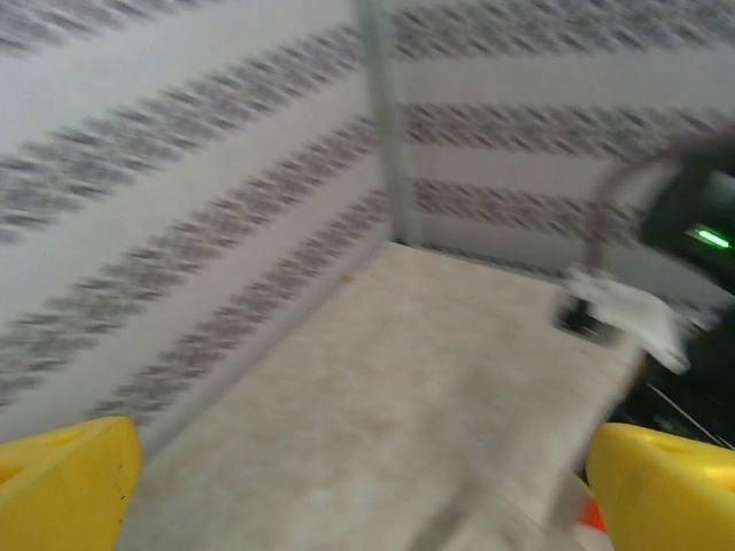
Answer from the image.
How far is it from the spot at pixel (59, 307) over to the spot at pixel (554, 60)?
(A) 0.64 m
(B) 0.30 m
(A) 0.64 m
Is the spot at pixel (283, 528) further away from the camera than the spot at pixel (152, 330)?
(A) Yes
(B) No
(B) No
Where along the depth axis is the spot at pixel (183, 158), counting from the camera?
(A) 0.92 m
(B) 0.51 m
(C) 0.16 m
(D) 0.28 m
(B) 0.51 m
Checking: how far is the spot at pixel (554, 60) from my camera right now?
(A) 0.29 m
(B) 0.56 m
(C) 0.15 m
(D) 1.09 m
(B) 0.56 m
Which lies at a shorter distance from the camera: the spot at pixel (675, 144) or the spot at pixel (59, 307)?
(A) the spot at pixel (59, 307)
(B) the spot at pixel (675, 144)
(A) the spot at pixel (59, 307)
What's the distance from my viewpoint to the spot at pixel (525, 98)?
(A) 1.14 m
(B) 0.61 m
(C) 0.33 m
(B) 0.61 m
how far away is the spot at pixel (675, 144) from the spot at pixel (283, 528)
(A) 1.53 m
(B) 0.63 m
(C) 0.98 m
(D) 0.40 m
(B) 0.63 m
